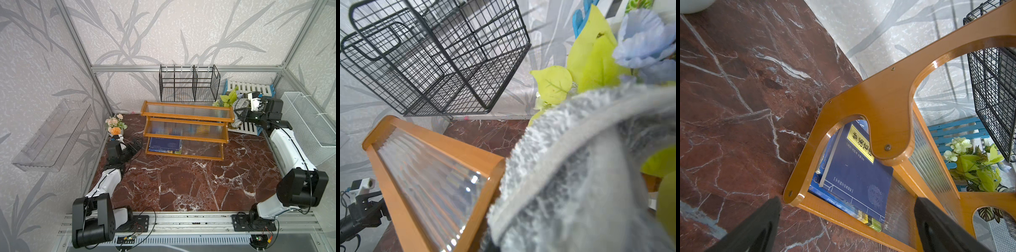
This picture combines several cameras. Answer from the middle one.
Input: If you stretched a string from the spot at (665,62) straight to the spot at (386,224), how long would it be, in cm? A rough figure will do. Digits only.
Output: 105
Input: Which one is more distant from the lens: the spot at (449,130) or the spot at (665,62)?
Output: spot at (449,130)
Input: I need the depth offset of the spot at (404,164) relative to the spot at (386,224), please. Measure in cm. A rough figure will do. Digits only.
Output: -46
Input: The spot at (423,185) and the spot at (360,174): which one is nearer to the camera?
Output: spot at (423,185)
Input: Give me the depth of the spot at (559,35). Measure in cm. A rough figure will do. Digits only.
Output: 30
